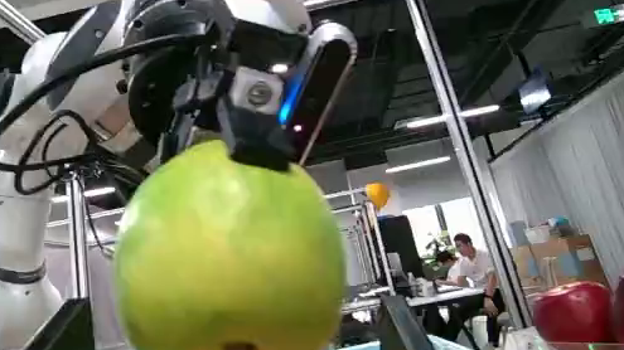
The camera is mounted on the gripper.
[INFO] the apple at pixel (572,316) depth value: 0.460m.
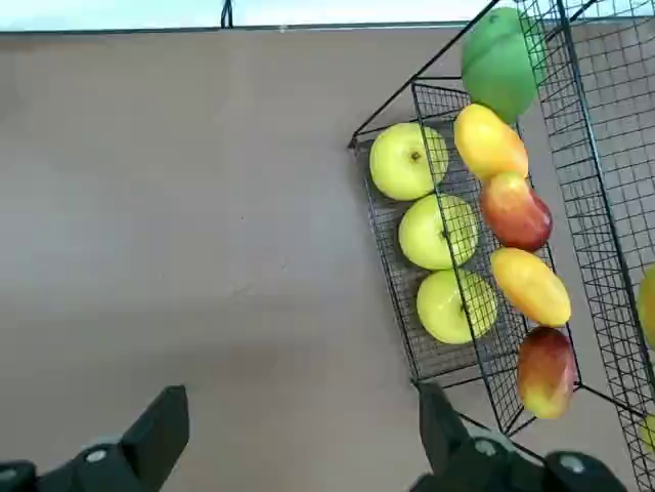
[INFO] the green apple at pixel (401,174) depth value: 0.545m.
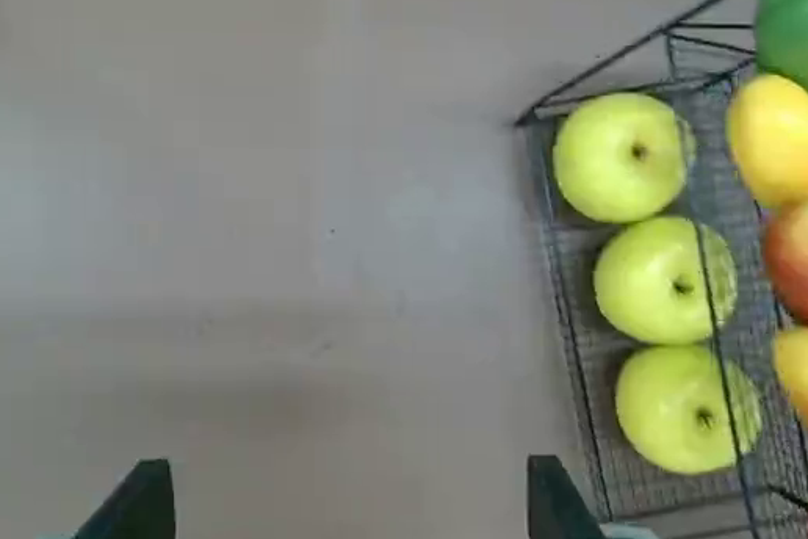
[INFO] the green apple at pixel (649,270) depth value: 0.491m.
